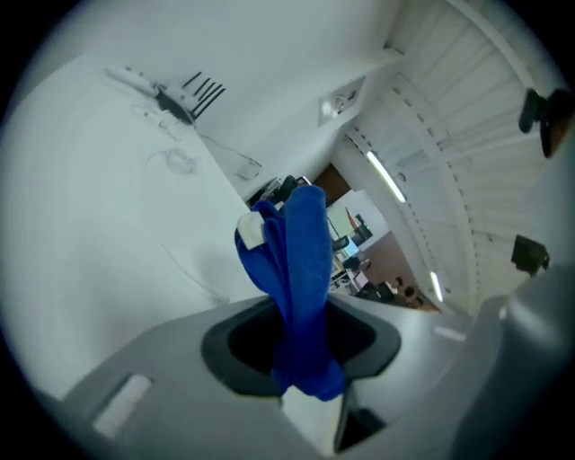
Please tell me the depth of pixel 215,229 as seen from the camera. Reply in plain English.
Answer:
The depth at pixel 215,229 is 24.8 cm.
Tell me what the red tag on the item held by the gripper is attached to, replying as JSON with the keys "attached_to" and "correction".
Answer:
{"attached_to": "a blue cloth", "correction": "The tag is white, not red."}
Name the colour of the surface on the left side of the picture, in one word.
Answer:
White
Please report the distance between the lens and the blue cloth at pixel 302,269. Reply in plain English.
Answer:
The range from the camera to the blue cloth at pixel 302,269 is 8.6 cm.
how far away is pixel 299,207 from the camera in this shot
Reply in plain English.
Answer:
The distance from the camera to pixel 299,207 is 9.7 cm.
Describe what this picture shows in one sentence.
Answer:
A gripper with black fingers holds a bunched blue cloth with a white tag above a white surface, with a cluttered room and a white ceiling with strip lights in the background.
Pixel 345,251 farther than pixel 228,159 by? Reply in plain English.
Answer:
Measured from the camera, pixel 345,251 sits behind pixel 228,159 by 143.0 cm.
